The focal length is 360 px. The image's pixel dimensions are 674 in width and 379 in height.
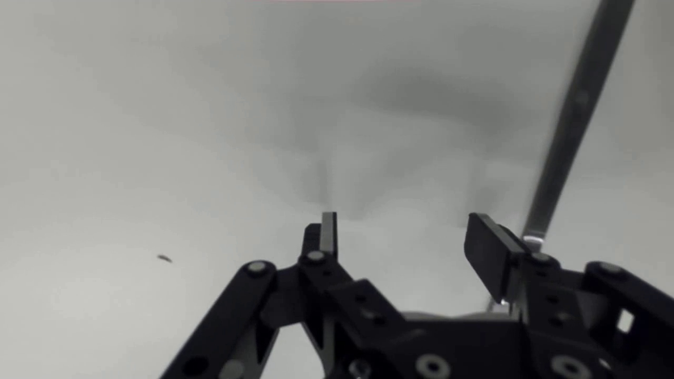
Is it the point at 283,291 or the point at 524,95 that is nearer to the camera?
the point at 283,291

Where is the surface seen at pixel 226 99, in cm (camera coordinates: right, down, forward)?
(-4.8, -4.1, 16.6)

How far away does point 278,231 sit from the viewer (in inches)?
7.18

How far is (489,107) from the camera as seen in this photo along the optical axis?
0.158 meters

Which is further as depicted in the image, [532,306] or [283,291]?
[283,291]

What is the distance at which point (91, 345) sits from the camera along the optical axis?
0.212m

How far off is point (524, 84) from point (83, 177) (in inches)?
8.39

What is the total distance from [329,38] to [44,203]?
168mm

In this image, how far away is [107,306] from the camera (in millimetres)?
203

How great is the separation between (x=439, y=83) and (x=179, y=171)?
0.423 feet

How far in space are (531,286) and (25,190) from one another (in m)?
0.231

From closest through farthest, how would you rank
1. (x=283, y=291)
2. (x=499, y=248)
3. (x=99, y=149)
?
(x=283, y=291), (x=499, y=248), (x=99, y=149)

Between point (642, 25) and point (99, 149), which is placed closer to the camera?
point (642, 25)

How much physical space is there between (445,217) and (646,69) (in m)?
0.101

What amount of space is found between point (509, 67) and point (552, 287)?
0.319 ft

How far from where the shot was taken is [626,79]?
0.151m

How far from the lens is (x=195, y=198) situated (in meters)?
0.181

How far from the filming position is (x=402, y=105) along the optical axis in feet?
0.528

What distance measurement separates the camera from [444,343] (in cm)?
7.9

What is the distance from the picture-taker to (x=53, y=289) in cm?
20.2

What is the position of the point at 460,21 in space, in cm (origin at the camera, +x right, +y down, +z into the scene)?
(5.4, -7.0, 15.0)

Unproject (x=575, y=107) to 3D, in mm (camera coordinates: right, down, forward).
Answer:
(105, -35, 155)

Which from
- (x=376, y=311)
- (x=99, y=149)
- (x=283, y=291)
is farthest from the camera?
(x=99, y=149)
